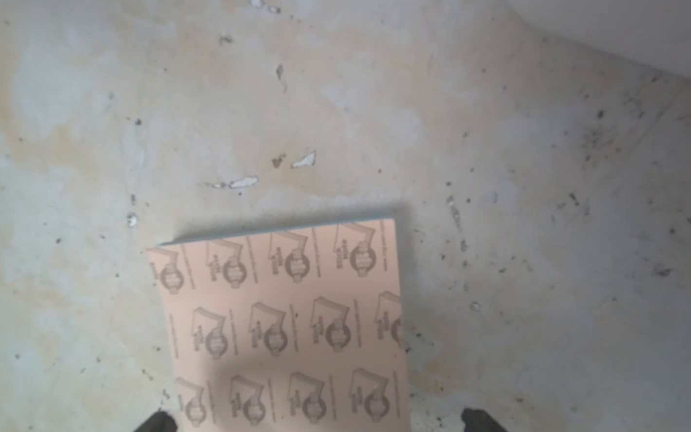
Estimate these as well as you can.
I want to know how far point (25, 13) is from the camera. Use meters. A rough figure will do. Maybe 0.10 meters.
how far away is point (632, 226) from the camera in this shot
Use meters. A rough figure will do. That's 0.10 meters.
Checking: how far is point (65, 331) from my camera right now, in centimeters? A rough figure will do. The camera is 12 centimeters from point (65, 331).
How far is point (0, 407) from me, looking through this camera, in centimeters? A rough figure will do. It's about 12 centimeters away.
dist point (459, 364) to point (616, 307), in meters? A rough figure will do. ~0.05 meters
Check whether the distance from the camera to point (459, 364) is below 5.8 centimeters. No.
